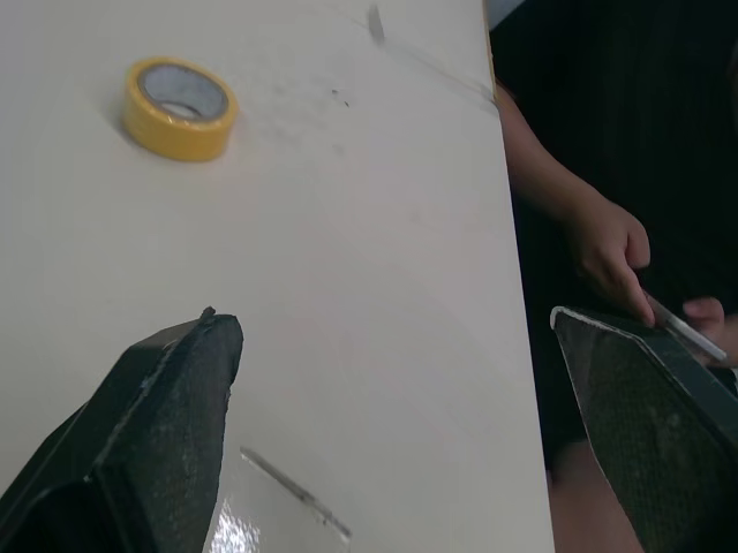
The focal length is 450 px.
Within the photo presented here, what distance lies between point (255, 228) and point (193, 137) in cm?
4.7

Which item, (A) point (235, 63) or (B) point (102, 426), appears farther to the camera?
(A) point (235, 63)

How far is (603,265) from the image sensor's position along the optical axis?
489 mm

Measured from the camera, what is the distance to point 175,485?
0.212ft

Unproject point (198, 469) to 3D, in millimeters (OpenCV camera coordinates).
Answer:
(-28, 31, 73)

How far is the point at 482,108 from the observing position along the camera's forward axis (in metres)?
0.380

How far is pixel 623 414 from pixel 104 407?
0.265 feet

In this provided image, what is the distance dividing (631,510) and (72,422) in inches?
3.43

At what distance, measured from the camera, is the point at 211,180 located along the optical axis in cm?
19.5

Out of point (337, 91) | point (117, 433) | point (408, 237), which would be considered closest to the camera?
point (117, 433)

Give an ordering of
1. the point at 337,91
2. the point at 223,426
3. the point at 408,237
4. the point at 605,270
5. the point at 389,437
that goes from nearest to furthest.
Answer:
1. the point at 223,426
2. the point at 389,437
3. the point at 408,237
4. the point at 337,91
5. the point at 605,270

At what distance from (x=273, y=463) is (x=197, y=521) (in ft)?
0.224

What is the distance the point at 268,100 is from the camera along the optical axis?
0.247 meters

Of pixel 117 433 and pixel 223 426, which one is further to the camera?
pixel 223 426

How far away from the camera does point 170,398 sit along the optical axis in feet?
0.210

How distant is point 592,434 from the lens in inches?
3.51

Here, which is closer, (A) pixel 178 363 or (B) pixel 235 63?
(A) pixel 178 363

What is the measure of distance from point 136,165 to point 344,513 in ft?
0.498

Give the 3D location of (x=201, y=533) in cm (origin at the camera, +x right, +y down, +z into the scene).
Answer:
(-2.7, 4.2, 7.3)

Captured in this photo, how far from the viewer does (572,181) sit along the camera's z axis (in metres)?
0.533

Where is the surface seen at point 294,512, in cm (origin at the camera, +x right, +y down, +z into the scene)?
(-2.2, 7.0, 13.4)

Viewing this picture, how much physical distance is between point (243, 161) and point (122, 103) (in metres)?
0.056

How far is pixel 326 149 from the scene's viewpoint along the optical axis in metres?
0.247
